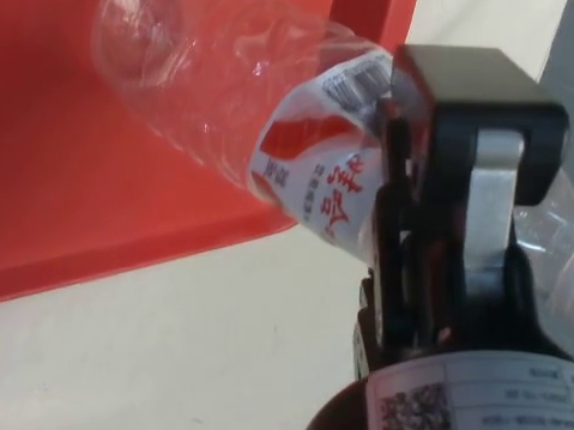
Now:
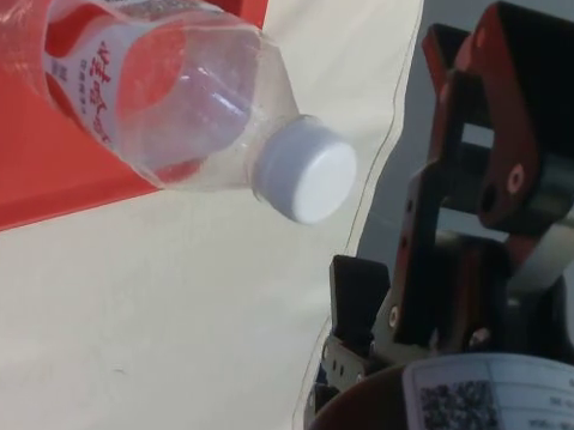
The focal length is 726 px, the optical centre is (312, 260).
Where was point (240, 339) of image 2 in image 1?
[328, 389]
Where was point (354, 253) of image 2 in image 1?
hidden
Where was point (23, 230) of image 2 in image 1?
[128, 273]
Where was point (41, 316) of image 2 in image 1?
[135, 363]
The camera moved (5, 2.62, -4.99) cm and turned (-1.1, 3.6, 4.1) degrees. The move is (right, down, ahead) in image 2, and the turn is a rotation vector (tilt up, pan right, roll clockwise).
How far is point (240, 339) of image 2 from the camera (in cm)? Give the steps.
Same point in image 1: (328, 389)
Lens distortion: small
With the camera's turn undone = (328, 389) rotated by (1.1, -3.6, -4.1) degrees = (291, 375)
Parallax in x = 291 − 240 = 51 px
Pixels from centre = 291 − 312 = -21 px
Depth = (focal length × move right − pixels from centre × move ahead) ÷ parallax = (726 × 5 − (-21) × (-4.99)) ÷ 51 = (3630 − 104.79) ÷ 51 = 3525.21 ÷ 51 = 69.1 cm
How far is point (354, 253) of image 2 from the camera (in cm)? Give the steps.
Same point in image 1: hidden, so can't triangulate
Estimated depth ≈ 76.6 cm
